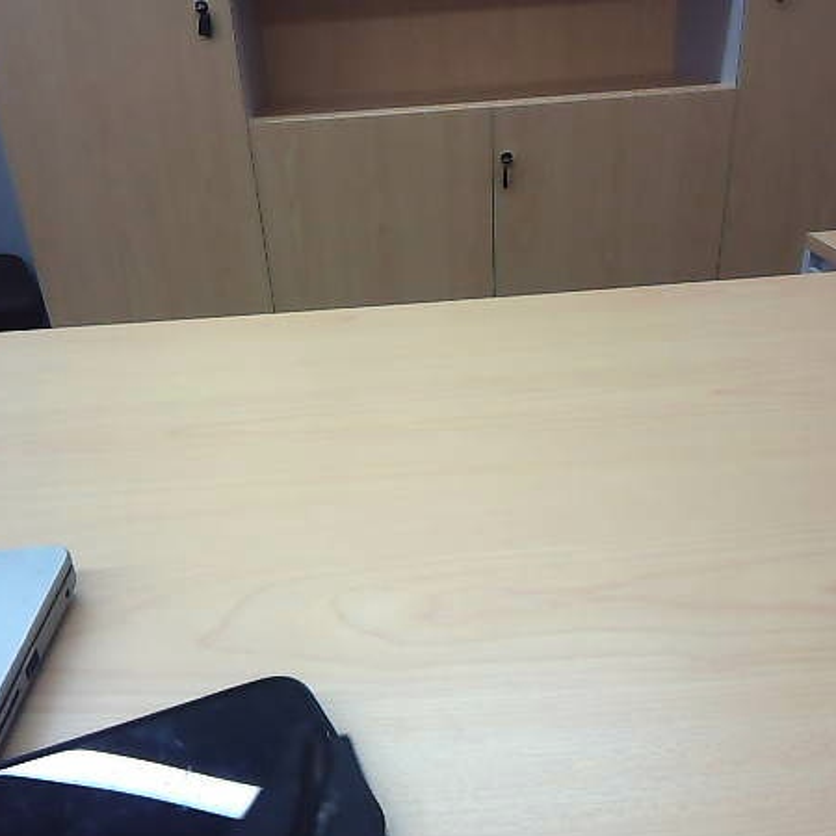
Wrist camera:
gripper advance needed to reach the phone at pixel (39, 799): 9.7 cm
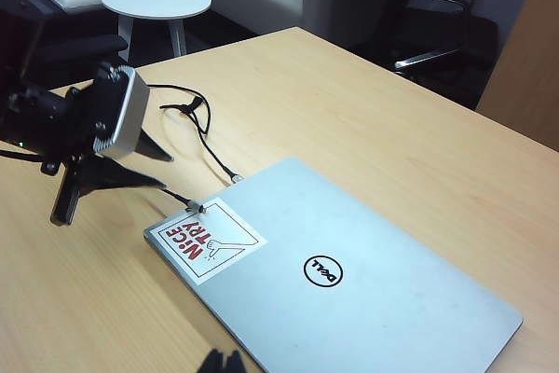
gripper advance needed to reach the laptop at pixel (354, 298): 24.1 cm
